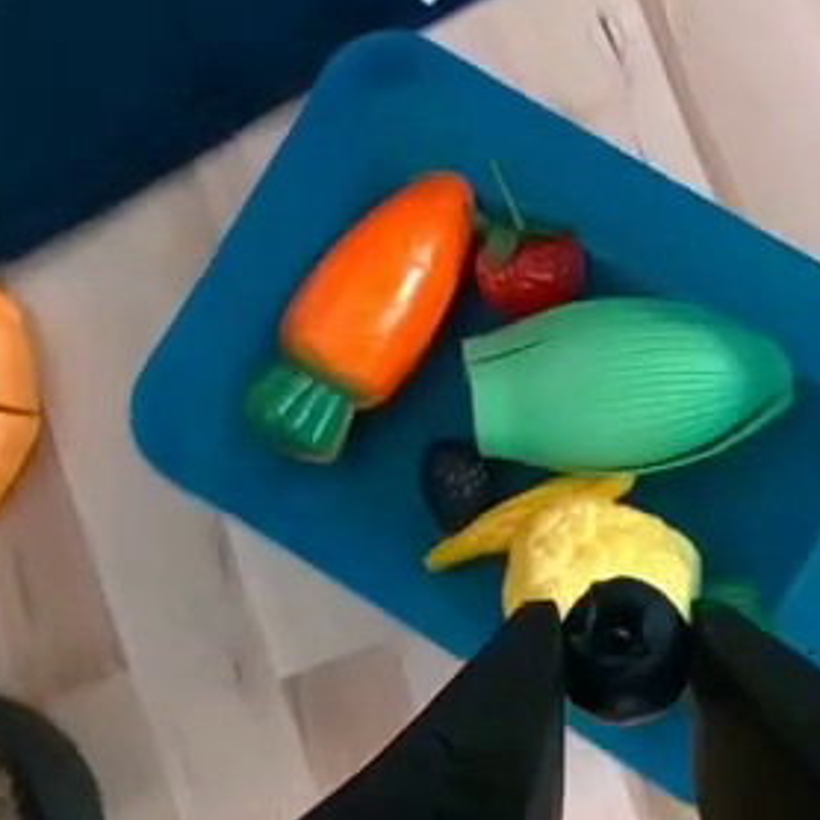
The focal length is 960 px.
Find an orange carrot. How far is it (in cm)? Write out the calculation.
Pixel: (364, 317)
Endpoints: (280, 443), (457, 178)
Size in the image = √((457 − 280)² + (443 − 178)²) = 319 px
True size ≈ 9.1 cm
Distance = focal length × true size ÷ size in the image = 960 × 9.1 ÷ 319 = 27.4 cm
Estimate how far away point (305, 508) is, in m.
0.29
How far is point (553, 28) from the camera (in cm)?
30.4
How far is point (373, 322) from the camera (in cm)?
26.4
